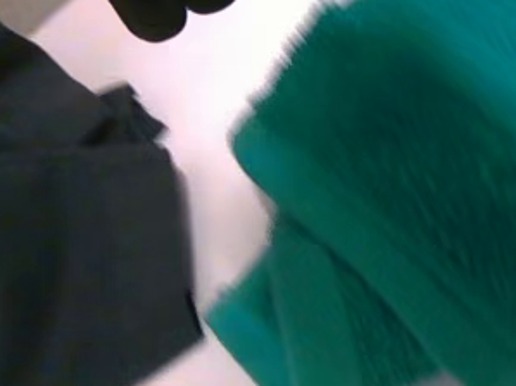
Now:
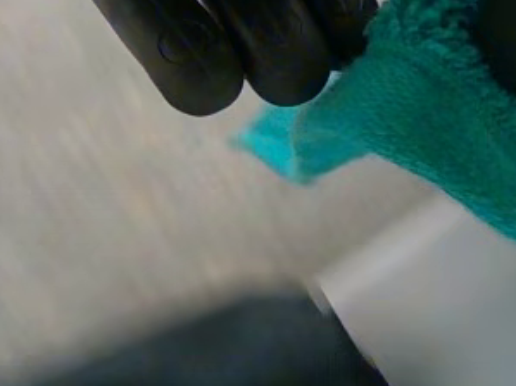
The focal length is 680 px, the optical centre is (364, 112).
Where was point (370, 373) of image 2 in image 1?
[50, 71]
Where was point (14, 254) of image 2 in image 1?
out of view
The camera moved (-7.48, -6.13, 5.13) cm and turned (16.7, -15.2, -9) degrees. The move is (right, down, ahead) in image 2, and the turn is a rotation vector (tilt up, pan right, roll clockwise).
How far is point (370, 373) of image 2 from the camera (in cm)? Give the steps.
Same point in image 1: (50, 71)
Lens distortion: small
Corrected for the turn = (50, 71) rotated by (-16.7, 15.2, 9) degrees = (241, 235)
Parallax in y = 235 − 373 = -138 px
Pixels from centre = 235 − 112 = 123 px
Depth = (focal length × move down − pixels from centre × move ahead) / parallax = (680 × (-6.13) − 123 × 5.13) / (-138) = (-4168.4 − 630.99) / (-138) = -4799.39 / (-138) = 34.8 cm
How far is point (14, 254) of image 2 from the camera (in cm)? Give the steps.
Same point in image 1: out of view, so can't triangulate
Depth ≈ 53.5 cm
